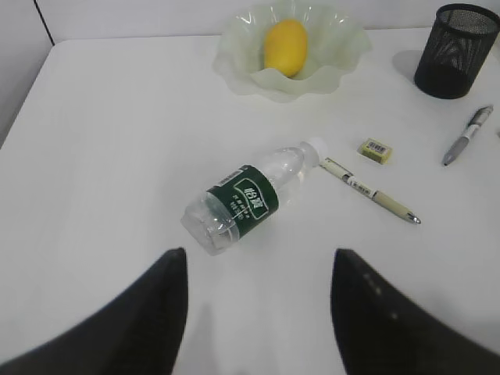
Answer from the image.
In a Ken Burns effect going from the bottle at [247, 197] to the yellow eraser, does the view drift left or right?
(A) right
(B) left
-> A
Would a photo of the yellow eraser taken from the same distance as one of the bottle at [247, 197] show it smaller?
(A) yes
(B) no
-> A
If the camera pans left, will the yellow eraser drift toward the middle of the frame?
(A) yes
(B) no
-> B
If a robot planned a grasp for the bottle at [247, 197] assuming it was the size of the yellow eraser, would it underestimate or overestimate the object's width?
(A) underestimate
(B) overestimate
-> A
